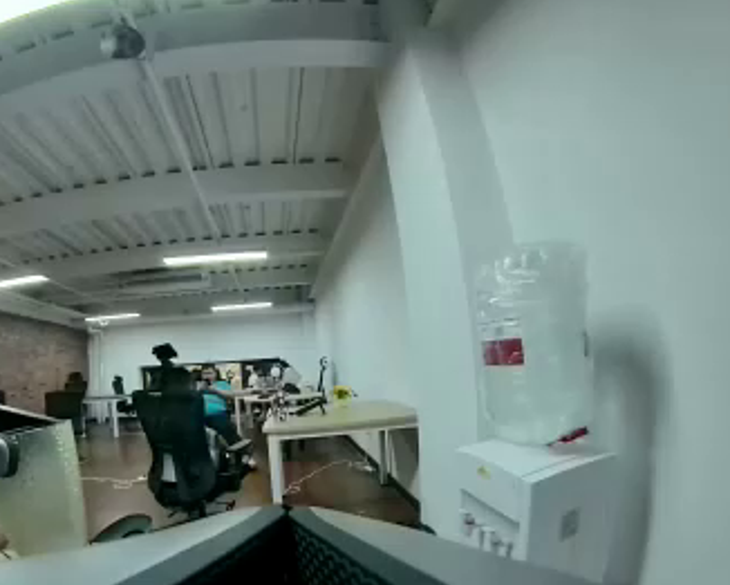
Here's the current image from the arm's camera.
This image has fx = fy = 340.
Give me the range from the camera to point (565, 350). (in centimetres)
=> 72.2
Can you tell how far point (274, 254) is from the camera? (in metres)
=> 4.778
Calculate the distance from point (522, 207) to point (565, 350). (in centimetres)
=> 78.0
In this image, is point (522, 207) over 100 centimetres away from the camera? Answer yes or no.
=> Yes.
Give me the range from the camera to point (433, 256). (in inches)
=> 59.2
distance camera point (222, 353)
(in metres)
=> 4.806
